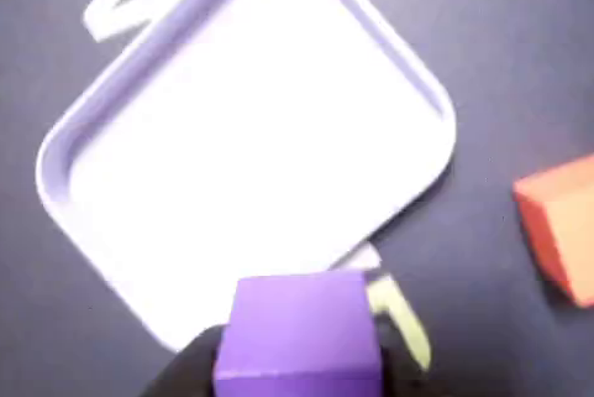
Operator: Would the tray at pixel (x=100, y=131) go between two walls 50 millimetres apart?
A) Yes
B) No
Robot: B
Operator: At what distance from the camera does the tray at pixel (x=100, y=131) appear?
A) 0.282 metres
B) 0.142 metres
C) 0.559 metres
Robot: B
